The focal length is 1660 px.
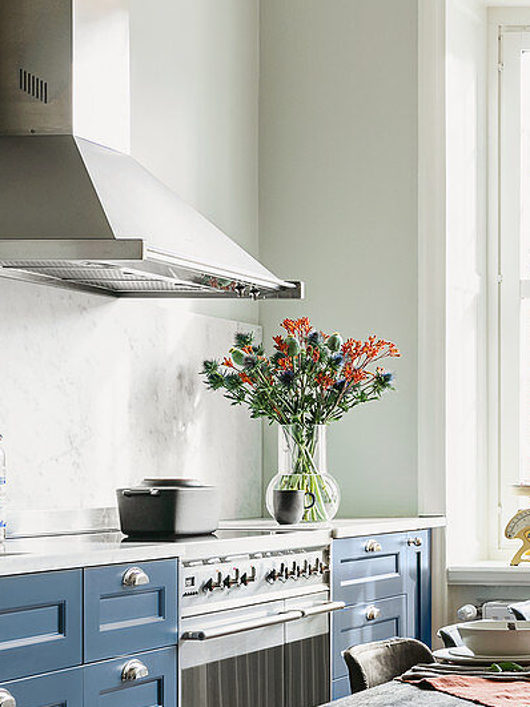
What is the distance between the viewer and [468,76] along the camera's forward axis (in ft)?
21.5

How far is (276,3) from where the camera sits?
6289 mm

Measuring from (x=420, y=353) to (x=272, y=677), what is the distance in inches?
74.2

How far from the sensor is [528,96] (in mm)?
6735

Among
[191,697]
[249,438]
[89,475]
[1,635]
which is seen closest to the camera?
[1,635]

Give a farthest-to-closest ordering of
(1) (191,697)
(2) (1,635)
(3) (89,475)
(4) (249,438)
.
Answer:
(4) (249,438) > (3) (89,475) > (1) (191,697) > (2) (1,635)

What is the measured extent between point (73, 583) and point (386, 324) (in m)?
2.86

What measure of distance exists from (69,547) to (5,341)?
23.6 inches

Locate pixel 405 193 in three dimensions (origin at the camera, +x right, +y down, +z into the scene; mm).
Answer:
(510, -578, 6148)

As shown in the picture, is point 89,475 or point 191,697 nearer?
point 191,697

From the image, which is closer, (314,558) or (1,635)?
(1,635)

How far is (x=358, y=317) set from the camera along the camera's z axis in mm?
6129

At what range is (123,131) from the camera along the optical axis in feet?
15.4

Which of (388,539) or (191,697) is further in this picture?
(388,539)

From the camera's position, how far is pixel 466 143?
21.5 ft

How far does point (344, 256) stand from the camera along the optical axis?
243 inches

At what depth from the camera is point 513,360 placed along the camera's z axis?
6.65 m

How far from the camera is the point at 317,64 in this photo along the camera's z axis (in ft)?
20.5

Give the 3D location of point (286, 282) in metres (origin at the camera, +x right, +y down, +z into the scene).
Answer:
(0.07, -0.21, 5.13)

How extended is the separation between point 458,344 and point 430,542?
851 millimetres

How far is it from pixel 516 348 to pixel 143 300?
2039 millimetres

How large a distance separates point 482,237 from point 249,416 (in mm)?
1367

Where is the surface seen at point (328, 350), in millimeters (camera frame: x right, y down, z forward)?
(203, -7, 5391)
